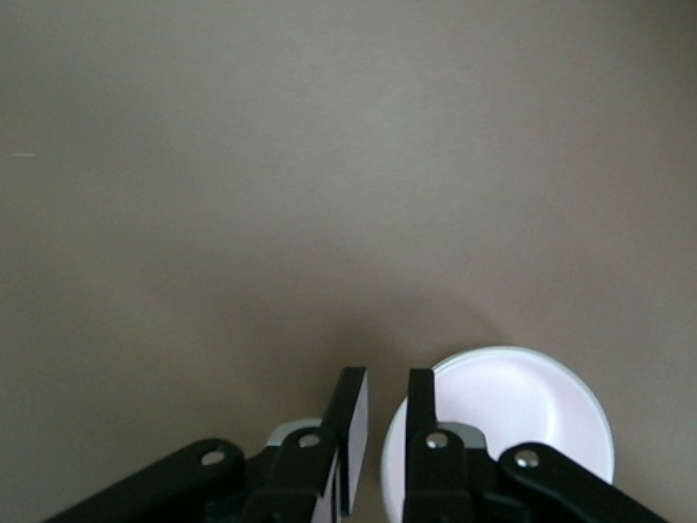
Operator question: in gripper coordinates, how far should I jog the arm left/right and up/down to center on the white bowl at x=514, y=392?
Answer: Shift 6.0 centimetres right and 5.4 centimetres down.
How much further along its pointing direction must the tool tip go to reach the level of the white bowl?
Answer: The white bowl is 12.0 centimetres ahead.
